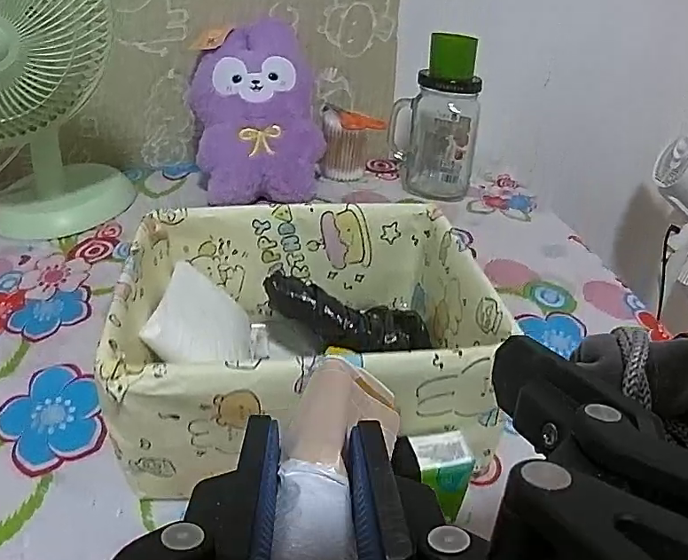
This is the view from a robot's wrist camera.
what is distance of point 625,118 to the camera
(Unit: metres) 0.768 m
What distance is point 225,401 from the camera at? (Unit: metres) 0.219 m
How far away from the viewer does point 645,451 sit? (Unit: metres) 0.076 m
I'd like to know which is nearer the camera: point 477,340 or point 319,57. Point 477,340
Estimate the true distance between point 645,451 and point 74,175. (Unit: metres) 0.643 m
Find the distance between point 74,175 and the camera. (Unit: metres) 0.581 m
What depth would a depth sensor at the camera report for point 195,13? (Unit: metres) 0.581 m
